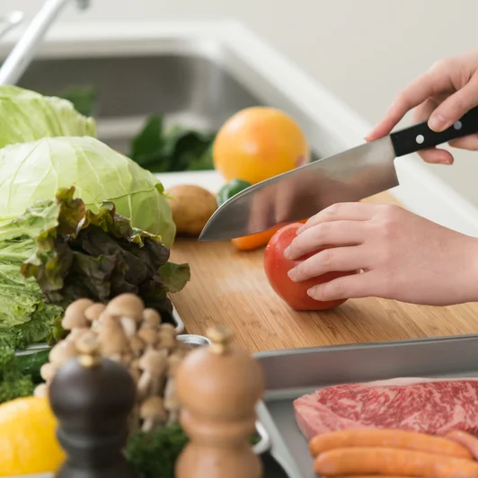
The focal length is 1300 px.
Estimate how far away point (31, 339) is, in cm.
95.8
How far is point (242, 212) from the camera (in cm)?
107.0
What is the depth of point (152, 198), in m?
1.064
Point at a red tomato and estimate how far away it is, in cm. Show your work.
Pixel: (282, 278)
Edges: (269, 239), (318, 309)
Size in the image = √((318 - 269)² + (309 - 239)²) = 85 px
Actual size ≈ 6.9 cm
Distance from the camera = focal length · actual size / size in the image = 1300 · 6.9 / 85 = 105.5 cm
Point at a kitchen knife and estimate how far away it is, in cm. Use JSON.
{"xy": [340, 176], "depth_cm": 108.4}
